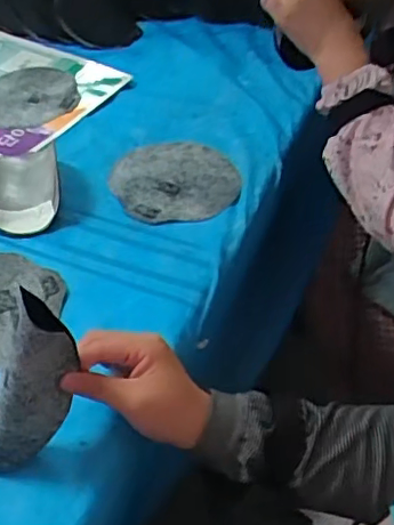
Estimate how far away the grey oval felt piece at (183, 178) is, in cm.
75.3
